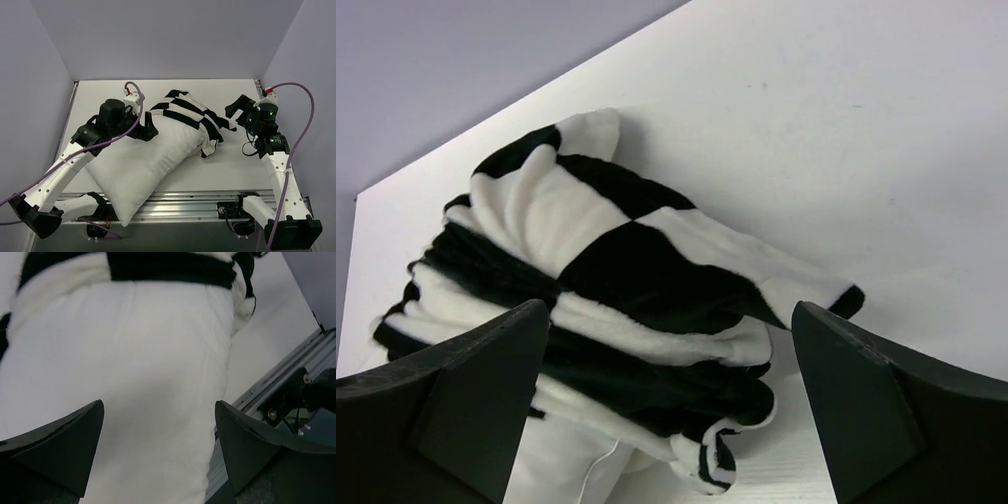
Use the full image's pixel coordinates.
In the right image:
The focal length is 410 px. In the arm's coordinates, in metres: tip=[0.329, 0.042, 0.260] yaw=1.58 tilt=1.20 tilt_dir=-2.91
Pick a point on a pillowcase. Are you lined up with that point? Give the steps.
Pillowcase: pixel (621, 274)
Where the gripper would land if lowered straight down: (805, 342)
Error right in the picture ≈ -0.081 m
Error up in the picture ≈ 0.038 m
Picture right, in the arm's axes = (cos(yaw), sin(yaw)) = (cos(1.58), sin(1.58)) = (-0.009, 1.000)
Picture up, in the arm's axes = (-sin(yaw), cos(yaw)) = (-1.000, -0.009)
Move = error right × picture right + error up × picture up = -0.081 × (-0.009, 1.000) + 0.038 × (-1.000, -0.009) = (-0.037, -0.081) m
New position = tip + move = (0.329, 0.042) + (-0.037, -0.081) = (0.292, -0.039) m
Distance to move = √((-0.037)² + (-0.081)²) = 0.089 m
Lined up (within 0.02 m)? 0.089 ≥ 0.02, so no
